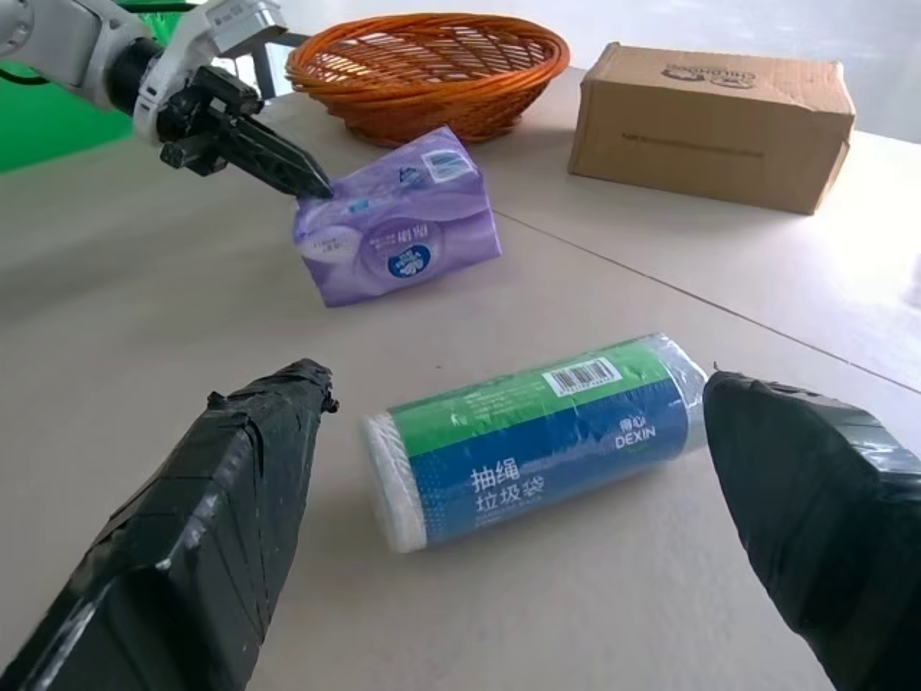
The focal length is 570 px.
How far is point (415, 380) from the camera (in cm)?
30.9
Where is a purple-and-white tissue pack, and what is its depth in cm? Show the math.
Location: (407, 219)
Opposite edges: (299, 250), (483, 187)
Size in pixels = √((483 − 299)² + (250 − 187)²) = 194 px
Real size ≈ 11.4 cm
Depth = focal length × real size ÷ size in pixels = 570 × 11.4 ÷ 194 = 33.5 cm
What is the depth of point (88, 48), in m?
0.337
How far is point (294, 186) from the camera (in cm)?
35.0
